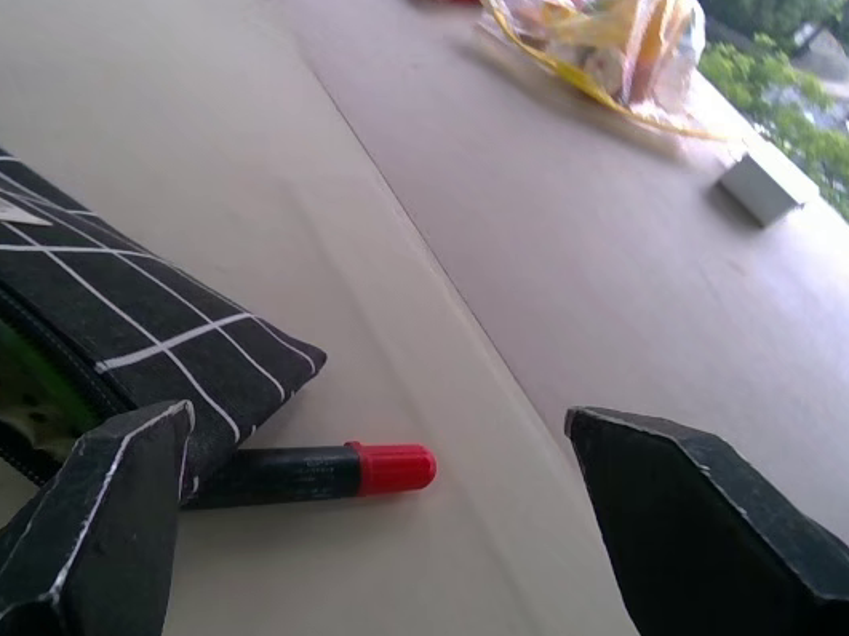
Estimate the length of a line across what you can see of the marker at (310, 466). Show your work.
Physical size ≈ 1.6 cm
Opposite edges: (309, 447), (313, 500)
Apparent size = √((313 − 309)² + (500 − 447)²) = 53 px
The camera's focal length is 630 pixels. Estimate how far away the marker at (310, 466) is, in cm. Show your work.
Depth = focal length × physical size ÷ apparent size = 630 × 1.6 ÷ 53 = 19.0 cm
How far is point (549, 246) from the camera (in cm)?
32.9
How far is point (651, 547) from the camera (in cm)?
7.8
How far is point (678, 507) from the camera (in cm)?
7.3
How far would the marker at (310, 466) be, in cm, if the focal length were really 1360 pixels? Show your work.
Depth = focal length × physical size ÷ apparent size = 1360 × 1.6 ÷ 53 = 41.1 cm
